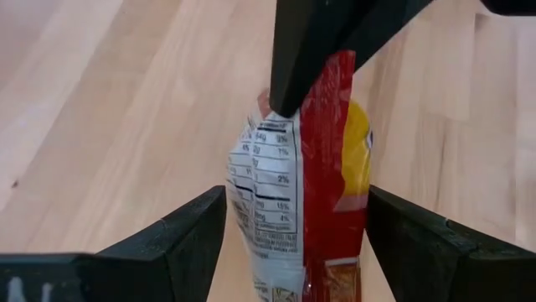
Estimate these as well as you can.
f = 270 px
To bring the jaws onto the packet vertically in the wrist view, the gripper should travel 2.6 cm up.
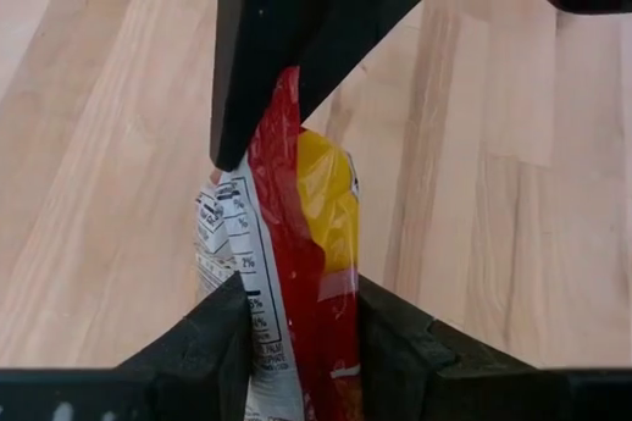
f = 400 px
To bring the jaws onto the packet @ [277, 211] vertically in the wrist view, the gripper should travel 3.0 cm up.
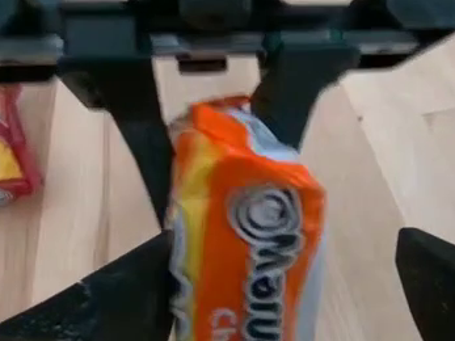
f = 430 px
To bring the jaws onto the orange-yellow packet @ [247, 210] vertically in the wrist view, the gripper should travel 1.9 cm up.
